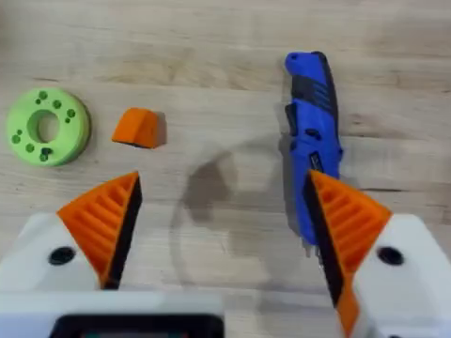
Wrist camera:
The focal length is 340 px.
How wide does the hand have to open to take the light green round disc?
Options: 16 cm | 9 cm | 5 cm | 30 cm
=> 9 cm
